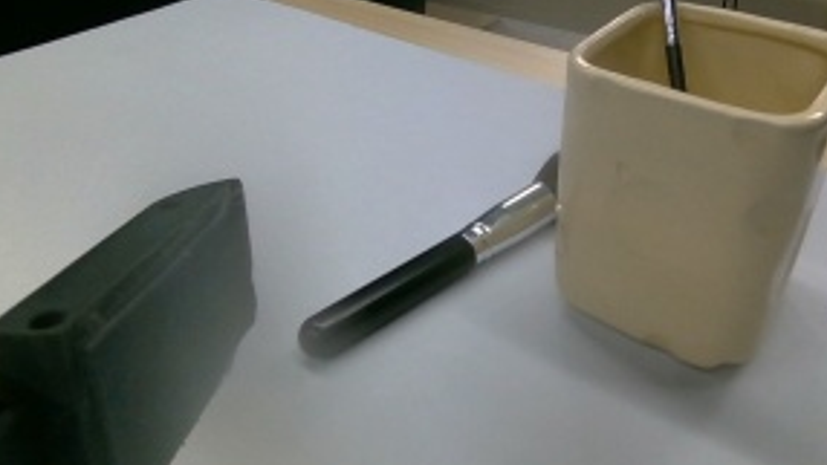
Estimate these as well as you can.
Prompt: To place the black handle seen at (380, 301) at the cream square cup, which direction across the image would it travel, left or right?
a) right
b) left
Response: a)

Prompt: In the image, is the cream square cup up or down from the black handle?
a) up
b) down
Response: a)

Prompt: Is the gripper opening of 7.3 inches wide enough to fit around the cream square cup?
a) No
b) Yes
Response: b)

